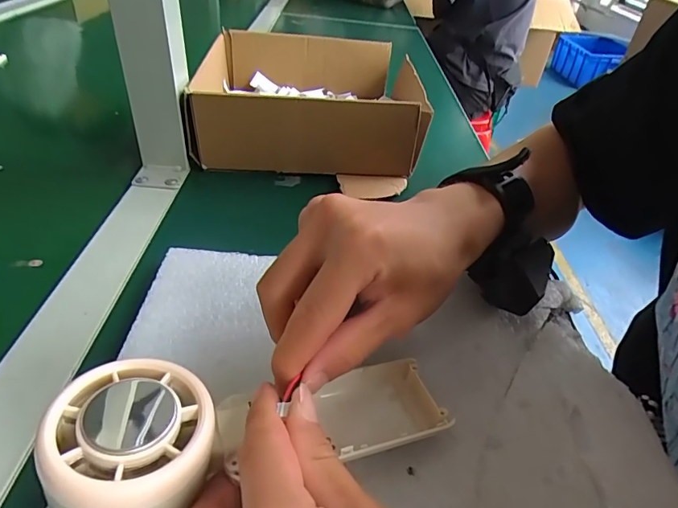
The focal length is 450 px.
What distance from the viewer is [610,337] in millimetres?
1339

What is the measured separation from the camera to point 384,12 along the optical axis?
43.24 inches

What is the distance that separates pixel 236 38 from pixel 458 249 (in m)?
0.423

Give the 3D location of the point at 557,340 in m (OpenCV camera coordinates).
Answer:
(0.135, 0.053, 0.278)

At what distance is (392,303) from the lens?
202 mm

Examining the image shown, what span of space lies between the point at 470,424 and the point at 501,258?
103 mm

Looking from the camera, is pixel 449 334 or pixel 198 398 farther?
pixel 449 334

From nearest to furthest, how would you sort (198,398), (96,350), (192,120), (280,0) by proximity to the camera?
1. (198,398)
2. (96,350)
3. (192,120)
4. (280,0)

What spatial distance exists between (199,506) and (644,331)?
0.336 meters

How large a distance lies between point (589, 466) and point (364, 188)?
27.3 cm

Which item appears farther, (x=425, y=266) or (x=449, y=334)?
(x=449, y=334)

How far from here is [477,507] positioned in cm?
20.1

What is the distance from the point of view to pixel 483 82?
4.321 feet

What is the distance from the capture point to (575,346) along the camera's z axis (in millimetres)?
274

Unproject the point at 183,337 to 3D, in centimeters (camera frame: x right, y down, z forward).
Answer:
(-8.7, 4.7, 25.5)

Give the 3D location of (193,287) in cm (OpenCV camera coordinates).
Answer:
(-9.1, 2.1, 28.5)

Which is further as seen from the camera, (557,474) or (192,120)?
(192,120)

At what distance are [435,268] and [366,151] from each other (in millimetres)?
239

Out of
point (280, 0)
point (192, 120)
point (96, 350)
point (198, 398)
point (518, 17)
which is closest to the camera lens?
point (198, 398)

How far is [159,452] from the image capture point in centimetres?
15.5

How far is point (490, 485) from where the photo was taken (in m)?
0.208

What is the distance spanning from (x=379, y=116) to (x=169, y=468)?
1.052 ft

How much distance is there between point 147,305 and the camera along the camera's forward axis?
27.1 cm
